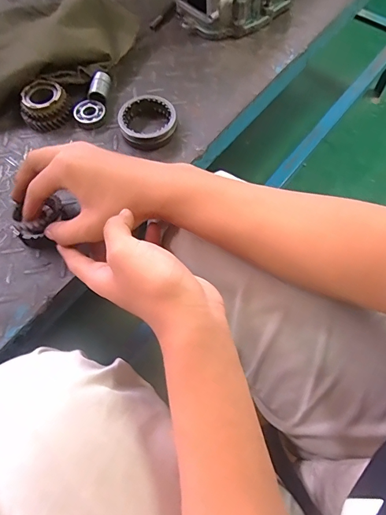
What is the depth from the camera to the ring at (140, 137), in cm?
47.6
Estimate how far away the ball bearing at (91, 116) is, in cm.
49.1
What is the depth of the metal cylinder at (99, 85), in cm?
50.2
